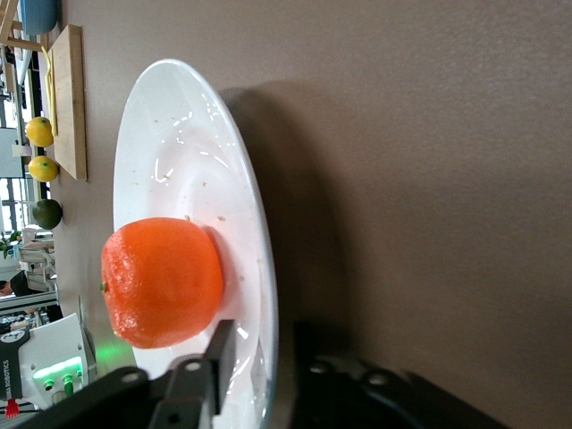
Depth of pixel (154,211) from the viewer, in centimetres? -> roughly 26 cm
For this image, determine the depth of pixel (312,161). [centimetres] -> roughly 15 cm
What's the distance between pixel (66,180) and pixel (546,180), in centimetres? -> roughly 94 cm
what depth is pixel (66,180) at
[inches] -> roughly 32 in
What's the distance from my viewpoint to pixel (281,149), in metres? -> roughly 0.16 m
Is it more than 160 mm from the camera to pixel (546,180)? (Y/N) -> N
